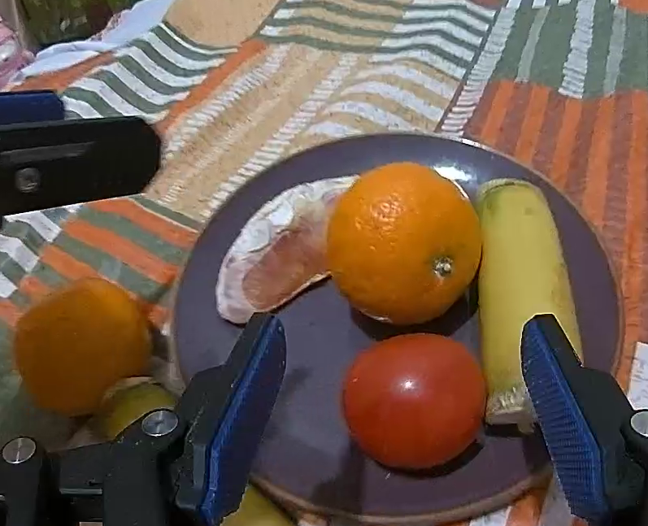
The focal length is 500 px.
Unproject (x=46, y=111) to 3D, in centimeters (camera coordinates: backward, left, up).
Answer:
(-16.2, 10.6, 5.2)

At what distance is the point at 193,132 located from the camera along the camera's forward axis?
1.058 feet

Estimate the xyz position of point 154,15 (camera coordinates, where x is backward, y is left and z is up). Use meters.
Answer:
(-0.802, 0.325, 0.434)

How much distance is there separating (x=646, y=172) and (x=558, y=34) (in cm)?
15.3

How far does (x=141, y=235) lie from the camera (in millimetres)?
276

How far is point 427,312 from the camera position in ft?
0.62

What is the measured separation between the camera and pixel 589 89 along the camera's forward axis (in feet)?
0.95

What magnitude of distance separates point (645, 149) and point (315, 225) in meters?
0.20

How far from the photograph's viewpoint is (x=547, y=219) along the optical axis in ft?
0.65

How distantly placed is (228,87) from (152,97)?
7.2cm

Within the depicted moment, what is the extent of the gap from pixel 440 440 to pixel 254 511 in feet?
0.22

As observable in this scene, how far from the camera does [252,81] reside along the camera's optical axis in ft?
1.19

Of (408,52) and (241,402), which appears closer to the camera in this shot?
(241,402)

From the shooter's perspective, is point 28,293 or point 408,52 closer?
point 28,293

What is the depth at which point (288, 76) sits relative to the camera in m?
0.37

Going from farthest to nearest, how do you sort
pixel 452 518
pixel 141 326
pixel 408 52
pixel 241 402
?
pixel 408 52 → pixel 141 326 → pixel 452 518 → pixel 241 402

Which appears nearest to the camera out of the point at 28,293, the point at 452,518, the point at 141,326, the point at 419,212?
the point at 452,518

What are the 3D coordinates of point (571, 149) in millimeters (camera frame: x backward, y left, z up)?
(-259, -141, 64)

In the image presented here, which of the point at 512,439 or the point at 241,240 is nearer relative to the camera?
the point at 512,439

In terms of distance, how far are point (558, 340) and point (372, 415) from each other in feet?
0.25

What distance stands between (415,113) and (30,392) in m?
0.27

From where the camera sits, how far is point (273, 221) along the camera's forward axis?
0.743ft

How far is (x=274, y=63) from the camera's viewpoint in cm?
38.1
